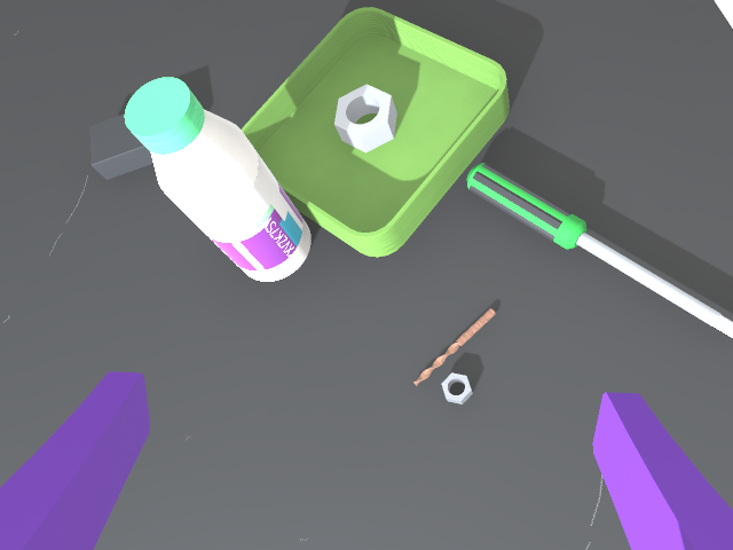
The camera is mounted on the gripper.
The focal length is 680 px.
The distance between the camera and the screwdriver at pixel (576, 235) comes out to 336 millimeters.
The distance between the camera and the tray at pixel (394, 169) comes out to 393 millimeters.
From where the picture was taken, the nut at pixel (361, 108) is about 408 millimeters away.
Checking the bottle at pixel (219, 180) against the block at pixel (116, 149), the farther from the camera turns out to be the block.
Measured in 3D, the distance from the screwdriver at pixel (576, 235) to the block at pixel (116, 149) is 288 millimeters.
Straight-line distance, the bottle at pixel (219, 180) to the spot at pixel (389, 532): 179 millimeters.
